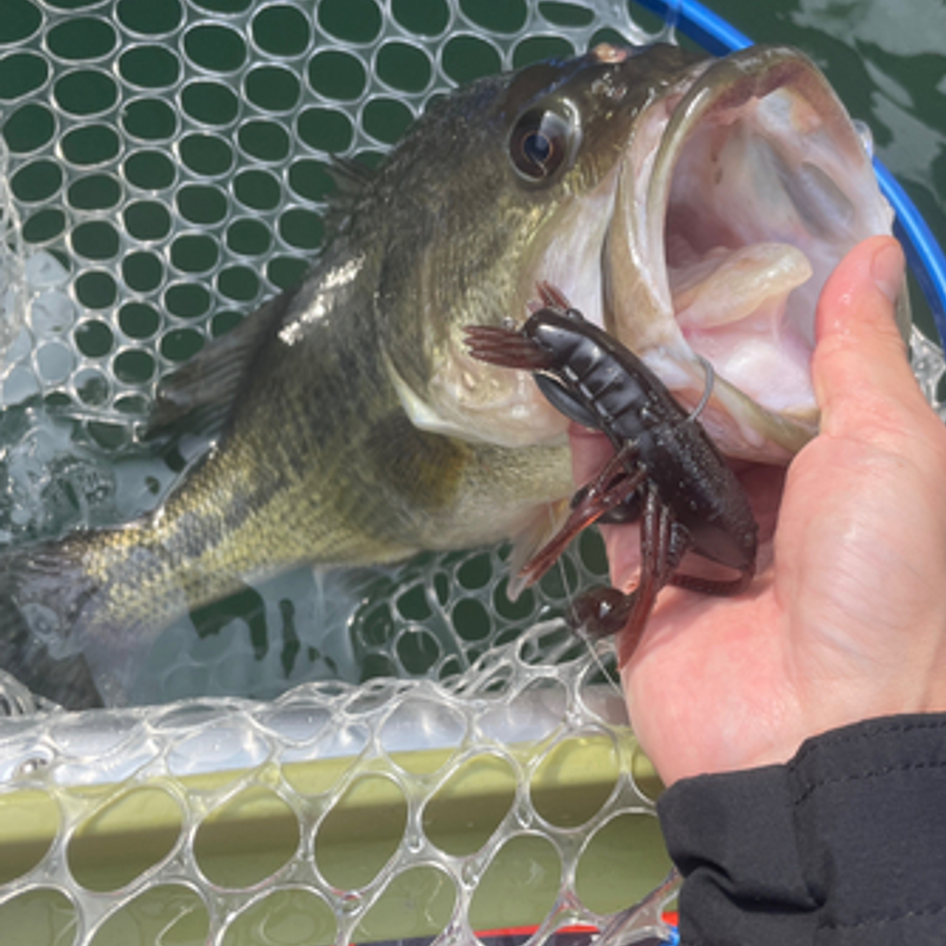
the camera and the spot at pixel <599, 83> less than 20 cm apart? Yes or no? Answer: No
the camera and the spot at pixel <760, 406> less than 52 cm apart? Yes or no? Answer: Yes
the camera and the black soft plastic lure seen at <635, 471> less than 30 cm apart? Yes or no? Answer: Yes
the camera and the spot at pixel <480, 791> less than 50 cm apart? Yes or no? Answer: Yes
